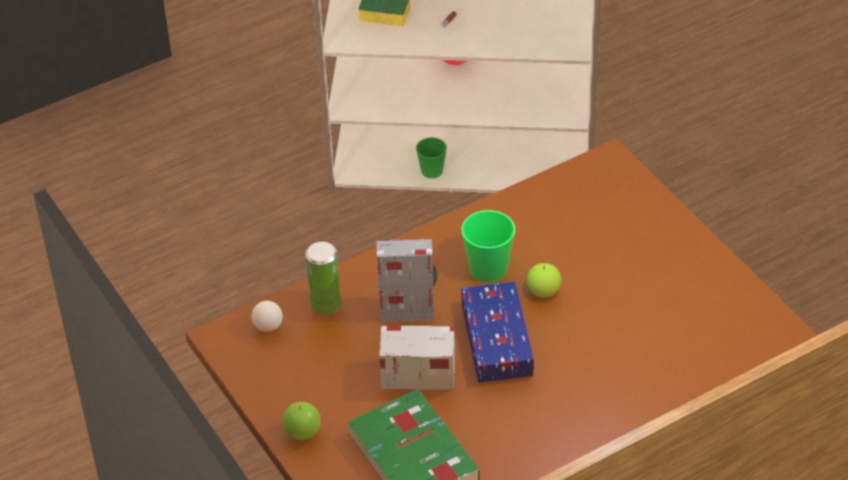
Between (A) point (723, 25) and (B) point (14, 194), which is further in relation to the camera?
(A) point (723, 25)

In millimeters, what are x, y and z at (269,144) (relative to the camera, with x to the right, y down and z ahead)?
(-383, -237, 5035)

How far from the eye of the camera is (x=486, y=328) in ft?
11.146

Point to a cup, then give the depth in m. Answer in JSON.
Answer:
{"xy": [488, 244], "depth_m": 3.556}

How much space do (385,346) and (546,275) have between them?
328mm

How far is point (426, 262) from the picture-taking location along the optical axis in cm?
336.8

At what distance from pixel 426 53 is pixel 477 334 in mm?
1354

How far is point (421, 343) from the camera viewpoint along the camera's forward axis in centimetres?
332.4

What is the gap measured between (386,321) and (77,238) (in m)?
0.647

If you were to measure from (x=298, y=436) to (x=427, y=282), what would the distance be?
349 millimetres

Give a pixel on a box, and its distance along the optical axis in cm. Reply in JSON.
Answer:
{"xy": [497, 332], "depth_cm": 339.0}

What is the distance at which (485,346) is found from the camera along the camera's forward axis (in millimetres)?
3369

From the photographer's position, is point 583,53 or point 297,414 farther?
point 583,53

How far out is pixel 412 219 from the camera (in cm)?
483.6

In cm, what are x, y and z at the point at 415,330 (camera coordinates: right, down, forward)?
(-1.4, 14.9, 334.5)

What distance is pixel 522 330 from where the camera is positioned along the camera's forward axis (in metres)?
3.392

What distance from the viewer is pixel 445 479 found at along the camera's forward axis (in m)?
3.193

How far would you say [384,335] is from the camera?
3339mm

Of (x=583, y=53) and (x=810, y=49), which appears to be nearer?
(x=583, y=53)
